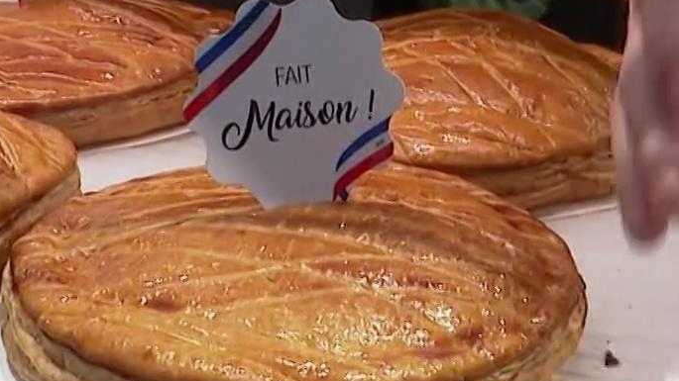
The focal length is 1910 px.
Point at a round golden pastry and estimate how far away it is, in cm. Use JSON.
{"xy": [291, 315], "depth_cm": 84.9}
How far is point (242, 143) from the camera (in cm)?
92.7
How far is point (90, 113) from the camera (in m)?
1.170
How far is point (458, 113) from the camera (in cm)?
111.2
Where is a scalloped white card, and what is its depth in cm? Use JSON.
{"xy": [294, 101], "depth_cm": 92.1}
